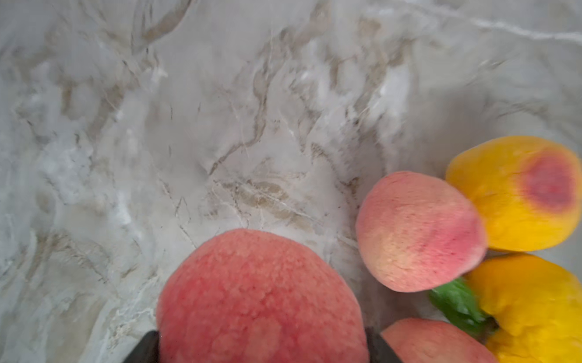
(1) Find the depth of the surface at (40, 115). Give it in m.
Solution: 0.199 m
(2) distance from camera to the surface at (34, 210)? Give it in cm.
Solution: 19.5 cm
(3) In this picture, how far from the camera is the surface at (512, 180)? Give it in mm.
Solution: 184 mm
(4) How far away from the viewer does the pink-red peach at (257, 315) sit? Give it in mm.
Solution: 77 mm
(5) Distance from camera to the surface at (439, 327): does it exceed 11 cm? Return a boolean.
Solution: True
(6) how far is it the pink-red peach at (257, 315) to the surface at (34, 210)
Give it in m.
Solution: 0.212 m
